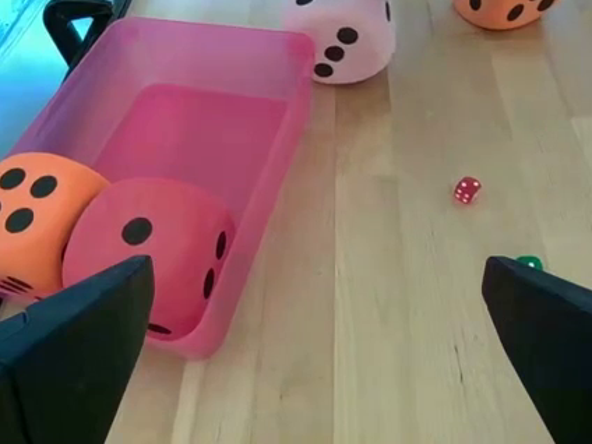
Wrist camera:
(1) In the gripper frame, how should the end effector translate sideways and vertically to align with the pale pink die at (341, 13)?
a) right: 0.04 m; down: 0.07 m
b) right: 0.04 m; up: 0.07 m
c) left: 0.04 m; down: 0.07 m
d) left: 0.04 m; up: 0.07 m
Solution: b
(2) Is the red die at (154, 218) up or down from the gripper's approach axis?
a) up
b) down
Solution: b
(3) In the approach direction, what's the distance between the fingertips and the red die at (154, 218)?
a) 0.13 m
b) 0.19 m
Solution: a
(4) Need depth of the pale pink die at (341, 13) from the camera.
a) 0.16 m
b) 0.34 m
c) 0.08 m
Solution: b
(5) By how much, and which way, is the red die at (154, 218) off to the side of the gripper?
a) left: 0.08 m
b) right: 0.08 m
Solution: a
